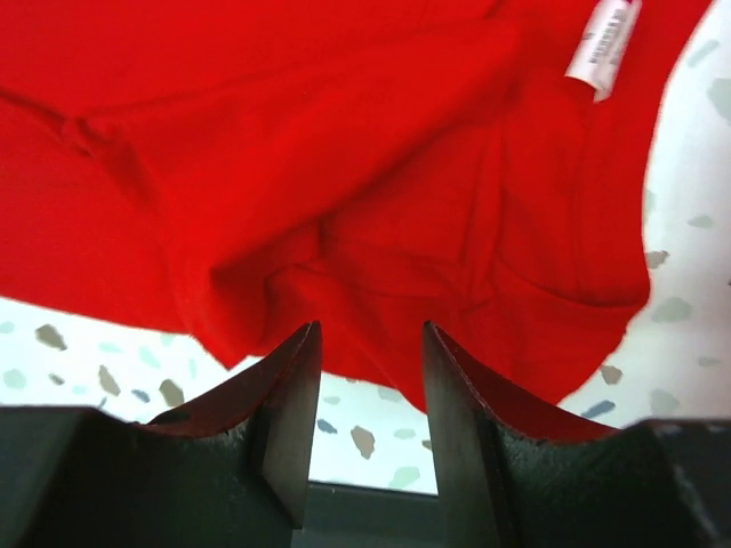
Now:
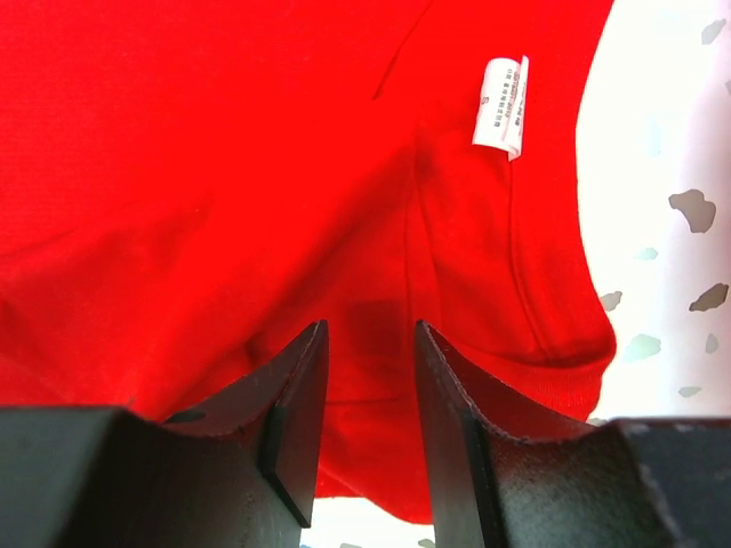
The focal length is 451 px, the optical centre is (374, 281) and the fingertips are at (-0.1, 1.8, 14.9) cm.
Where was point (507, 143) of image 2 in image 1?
[598, 81]
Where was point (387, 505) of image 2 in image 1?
[415, 400]
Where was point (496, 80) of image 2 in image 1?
[603, 18]
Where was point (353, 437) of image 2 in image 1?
[393, 327]
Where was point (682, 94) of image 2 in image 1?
out of view
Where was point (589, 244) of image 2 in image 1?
[649, 201]
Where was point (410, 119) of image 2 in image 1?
[515, 42]
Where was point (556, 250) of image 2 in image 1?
[616, 200]
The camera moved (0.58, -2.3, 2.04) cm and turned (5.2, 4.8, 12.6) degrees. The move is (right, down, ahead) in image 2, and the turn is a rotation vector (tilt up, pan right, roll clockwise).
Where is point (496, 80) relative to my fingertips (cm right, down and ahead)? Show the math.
In image 1: (603, 18)
Lens distortion: small, but the shift is too small to rely on once the turn is undone
Estimated depth ~ 13.3 cm
Right of the camera = (x - centre x) * depth / focal length = (496 - 374) * 13.3 / 451 = 3.6 cm
Down from the camera = (y - centre y) * depth / focal length = (80 - 281) * 13.3 / 451 = -5.9 cm
From the fingertips = (right, down, depth) - fingertips = (3.6, -5.9, 13.3) - (-0.1, 1.8, 14.9) = (3.7, -7.7, -1.6) cm
Between the fingers? no
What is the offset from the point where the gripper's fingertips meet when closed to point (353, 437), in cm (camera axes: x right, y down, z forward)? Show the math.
In image 1: (393, 327)
Lens distortion: small
With the camera's turn undone = (393, 327) rotated by (-5.2, -4.8, -12.6) degrees = (370, 367)
Parallax in y = 367 - 437 = -70 px
Pixels from centre = 367 - 281 = 86 px
Depth = (focal length * move down - pixels from centre * move ahead) / parallax = (451 * (-2.3) - 86 * 2.04) / (-70) = (-1037.3 - 175.44) / (-70) = -1212.74 / (-70) = 17.3 cm
Right of the camera = (x - centre x) * depth / focal length = (353 - 374) * 17.3 / 451 = -0.8 cm
Down from the camera = (y - centre y) * depth / focal length = (437 - 281) * 17.3 / 451 = 6.0 cm
From the fingertips = (right, down, depth) - fingertips = (-0.8, 6.0, 17.3) - (-0.1, 1.8, 14.9) = (-0.7, 4.2, 2.4) cm
Between the fingers? no
